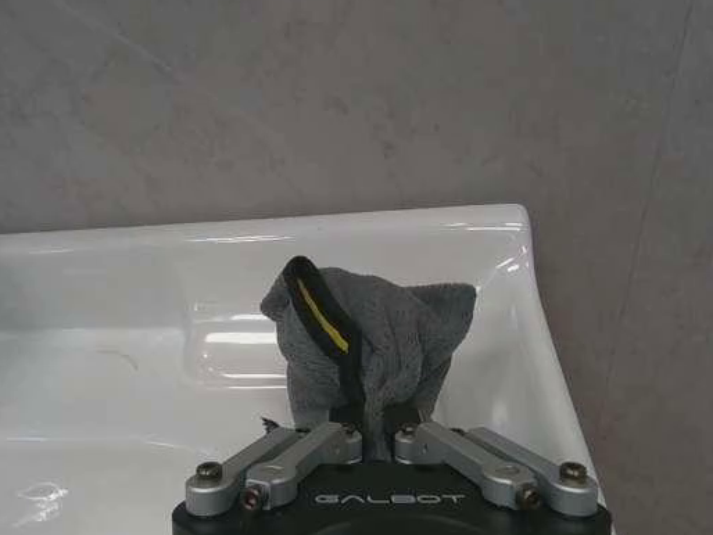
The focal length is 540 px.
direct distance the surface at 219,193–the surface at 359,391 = 0.20 metres.
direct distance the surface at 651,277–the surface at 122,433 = 0.35 metres.
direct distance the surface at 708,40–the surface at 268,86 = 0.23 metres.
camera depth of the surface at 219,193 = 0.35 metres.
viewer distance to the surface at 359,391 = 0.19 metres.
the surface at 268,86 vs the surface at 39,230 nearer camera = The surface at 268,86.
